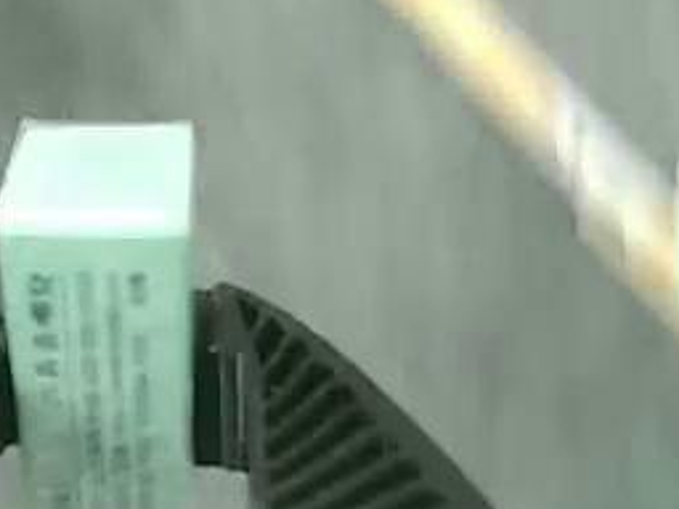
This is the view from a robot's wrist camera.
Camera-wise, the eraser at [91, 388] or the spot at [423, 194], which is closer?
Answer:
The eraser at [91, 388]
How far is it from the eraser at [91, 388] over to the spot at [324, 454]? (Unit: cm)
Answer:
2.6 centimetres
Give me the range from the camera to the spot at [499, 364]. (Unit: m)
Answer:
0.286 metres
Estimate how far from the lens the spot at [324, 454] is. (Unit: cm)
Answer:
10.6 centimetres
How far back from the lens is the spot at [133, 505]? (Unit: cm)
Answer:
12.8 centimetres
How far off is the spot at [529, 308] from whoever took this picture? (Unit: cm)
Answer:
28.8 centimetres
